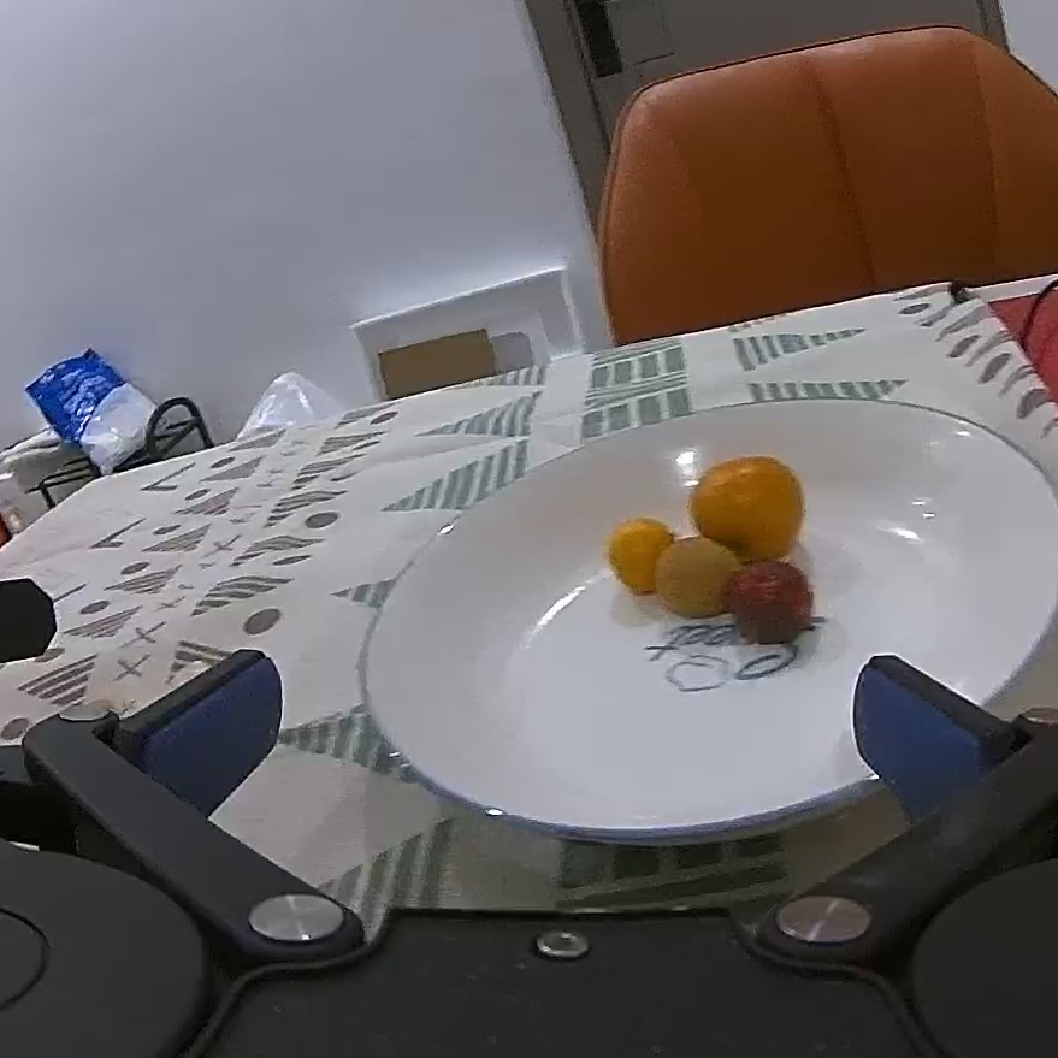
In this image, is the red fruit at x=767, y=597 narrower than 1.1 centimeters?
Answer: no
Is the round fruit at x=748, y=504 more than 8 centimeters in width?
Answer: no
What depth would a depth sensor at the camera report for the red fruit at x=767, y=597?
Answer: 25.5 centimeters
